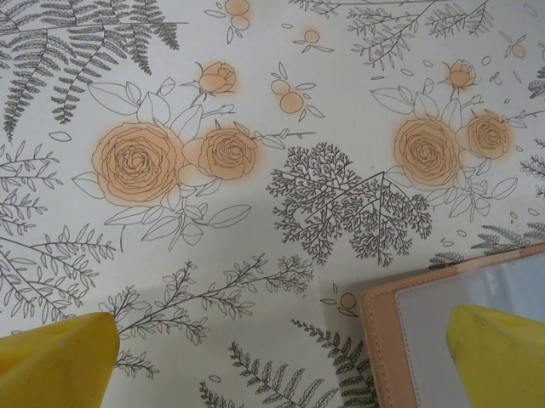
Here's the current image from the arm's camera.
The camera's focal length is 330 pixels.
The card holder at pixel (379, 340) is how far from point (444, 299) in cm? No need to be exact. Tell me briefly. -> It's about 4 cm.
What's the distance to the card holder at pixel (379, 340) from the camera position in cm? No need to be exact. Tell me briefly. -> It's about 15 cm away.
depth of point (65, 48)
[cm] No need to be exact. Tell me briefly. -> Looks like 16 cm.
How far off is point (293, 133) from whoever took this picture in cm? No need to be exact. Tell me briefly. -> Close to 17 cm.
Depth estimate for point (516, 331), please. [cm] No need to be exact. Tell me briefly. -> 7 cm, roughly.
